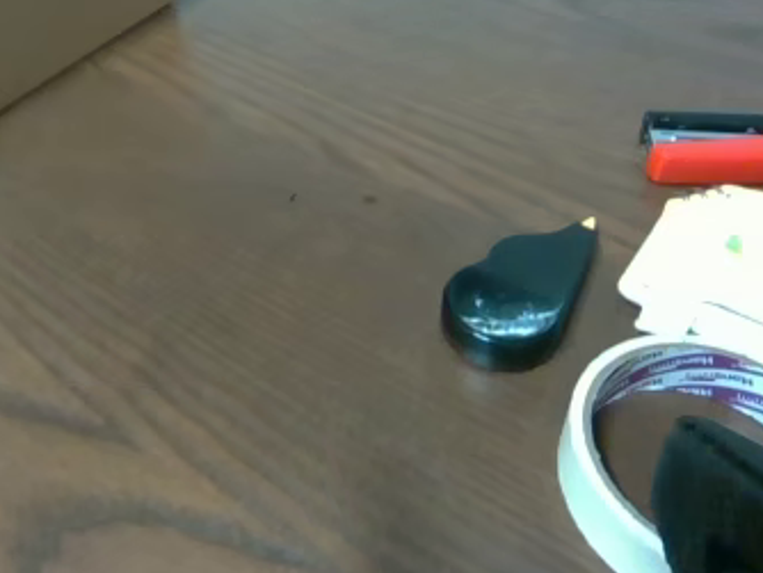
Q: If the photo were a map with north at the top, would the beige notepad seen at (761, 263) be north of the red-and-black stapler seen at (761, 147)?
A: No.
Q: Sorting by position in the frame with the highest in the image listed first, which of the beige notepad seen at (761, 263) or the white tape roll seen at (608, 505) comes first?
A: The beige notepad.
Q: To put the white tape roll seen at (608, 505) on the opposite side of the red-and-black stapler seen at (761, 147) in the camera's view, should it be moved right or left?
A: Right.
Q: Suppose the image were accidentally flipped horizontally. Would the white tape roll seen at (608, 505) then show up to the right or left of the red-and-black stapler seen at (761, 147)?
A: Right.
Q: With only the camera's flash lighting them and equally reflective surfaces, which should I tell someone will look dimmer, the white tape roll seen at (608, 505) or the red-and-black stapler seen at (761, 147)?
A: The red-and-black stapler.
